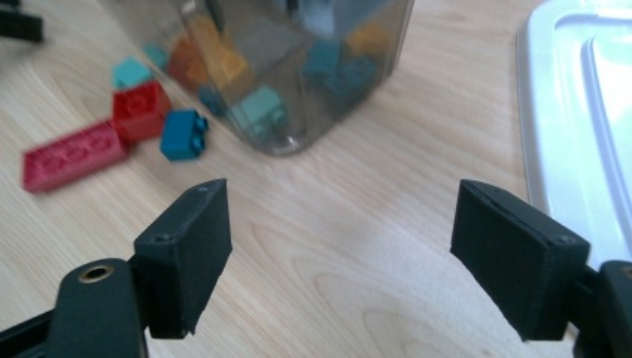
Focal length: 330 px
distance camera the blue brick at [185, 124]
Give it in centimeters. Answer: Roughly 20.7 centimetres
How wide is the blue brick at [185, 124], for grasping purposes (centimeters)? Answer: Roughly 2.7 centimetres
